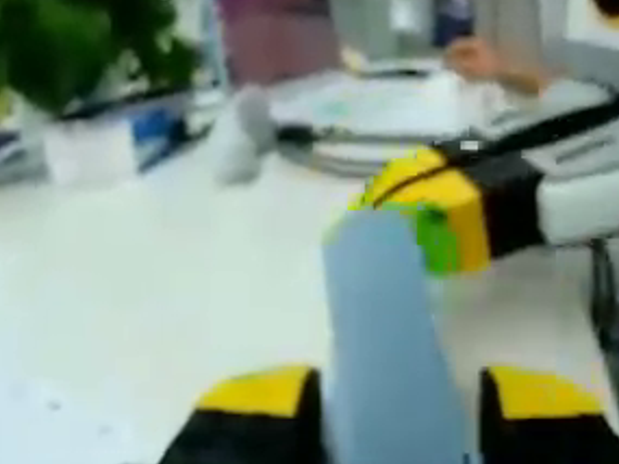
3D distance between the spot at <237, 274> and the green plant near <48, 11>: 0.307 m
spatial distance the spot at <444, 393> to the spot at <146, 14>: 0.476 m
closer one (the green plant near <48, 11>, the spot at <146, 14>): The green plant near <48, 11>
